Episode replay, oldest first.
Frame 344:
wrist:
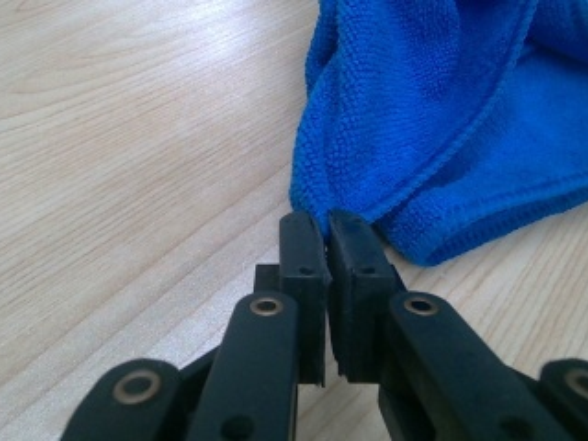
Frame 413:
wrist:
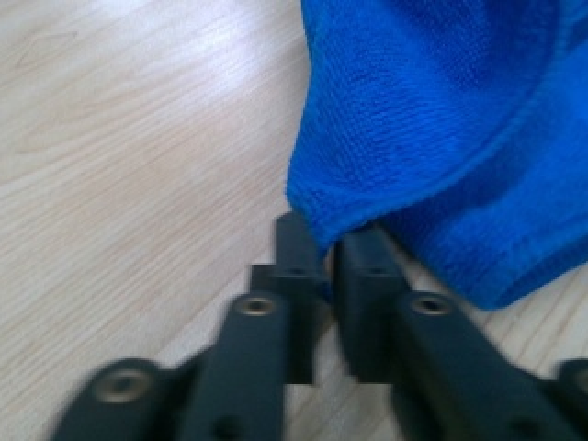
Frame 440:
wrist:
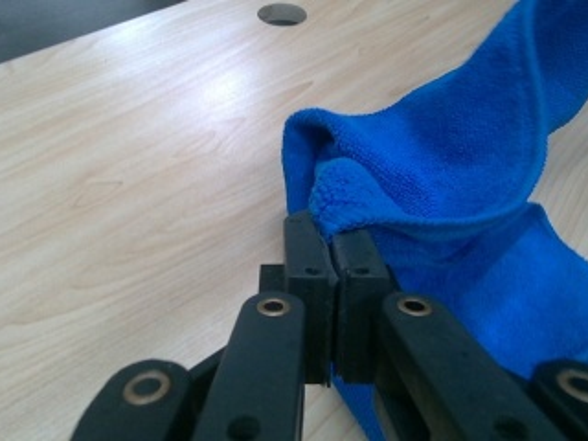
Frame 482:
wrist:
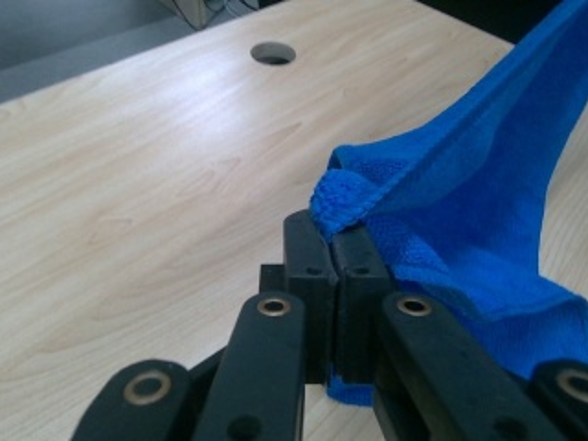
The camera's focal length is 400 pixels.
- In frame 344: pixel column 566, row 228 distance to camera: 0.14 m
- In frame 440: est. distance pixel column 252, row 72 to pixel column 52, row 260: 0.21 m
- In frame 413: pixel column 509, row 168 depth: 0.11 m
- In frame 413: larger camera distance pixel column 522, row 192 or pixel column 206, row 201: Pixel column 206, row 201
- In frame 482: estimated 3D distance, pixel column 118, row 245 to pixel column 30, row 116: 0.17 m
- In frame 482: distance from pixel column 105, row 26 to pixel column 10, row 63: 0.38 m
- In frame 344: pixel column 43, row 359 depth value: 0.11 m
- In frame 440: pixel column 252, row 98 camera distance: 0.31 m
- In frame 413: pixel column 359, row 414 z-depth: 0.10 m
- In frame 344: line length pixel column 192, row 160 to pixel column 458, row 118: 0.09 m
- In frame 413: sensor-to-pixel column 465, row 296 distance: 0.09 m
